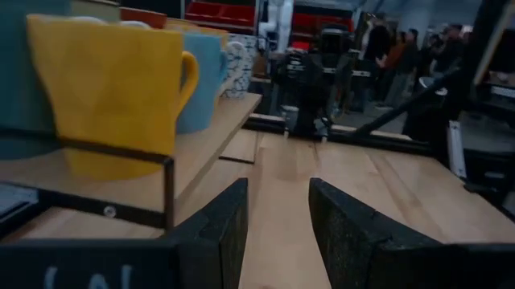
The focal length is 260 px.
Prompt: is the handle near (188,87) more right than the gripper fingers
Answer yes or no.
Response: no

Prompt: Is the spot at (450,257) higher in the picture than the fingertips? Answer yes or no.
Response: no

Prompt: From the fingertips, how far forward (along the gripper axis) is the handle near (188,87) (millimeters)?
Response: 140 millimeters

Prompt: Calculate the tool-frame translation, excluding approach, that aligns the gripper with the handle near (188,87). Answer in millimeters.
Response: left by 74 millimeters, up by 26 millimeters

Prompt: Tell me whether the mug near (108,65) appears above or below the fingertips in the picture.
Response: above

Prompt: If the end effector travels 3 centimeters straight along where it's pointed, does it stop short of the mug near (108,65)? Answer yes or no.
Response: yes

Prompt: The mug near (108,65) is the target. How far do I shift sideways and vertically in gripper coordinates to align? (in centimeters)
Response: left by 9.3 centimeters, up by 4.9 centimeters

